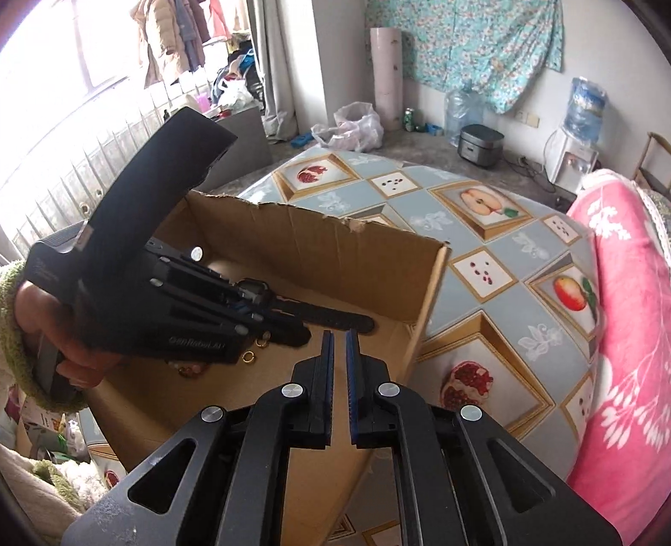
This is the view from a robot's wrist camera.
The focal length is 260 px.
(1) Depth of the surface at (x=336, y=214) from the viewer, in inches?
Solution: Looks like 14.1 inches.
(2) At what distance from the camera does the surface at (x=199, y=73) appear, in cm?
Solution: Around 159.8 centimetres.
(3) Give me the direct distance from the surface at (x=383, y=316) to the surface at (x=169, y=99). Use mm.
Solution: About 2526 millimetres, straight-line.
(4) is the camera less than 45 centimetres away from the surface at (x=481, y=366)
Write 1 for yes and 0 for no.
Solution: 1
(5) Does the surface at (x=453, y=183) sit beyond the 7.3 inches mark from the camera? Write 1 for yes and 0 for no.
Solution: 1
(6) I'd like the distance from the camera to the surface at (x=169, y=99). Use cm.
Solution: Somewhere near 155.9 centimetres.
